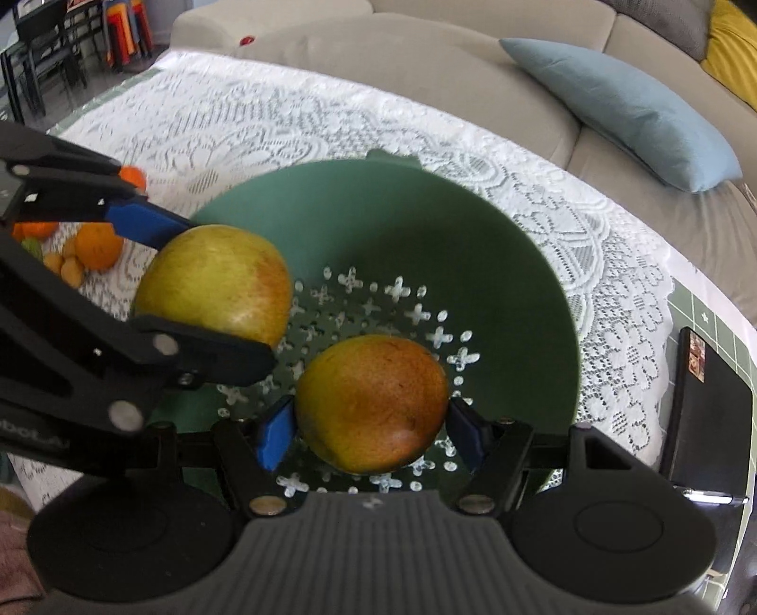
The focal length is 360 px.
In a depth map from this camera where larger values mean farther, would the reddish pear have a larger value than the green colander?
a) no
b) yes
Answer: a
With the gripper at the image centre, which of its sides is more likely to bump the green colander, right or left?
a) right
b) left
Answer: a
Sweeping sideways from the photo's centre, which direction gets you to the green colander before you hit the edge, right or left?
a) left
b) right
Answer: b
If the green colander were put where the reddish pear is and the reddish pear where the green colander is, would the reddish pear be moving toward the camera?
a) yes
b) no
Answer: b
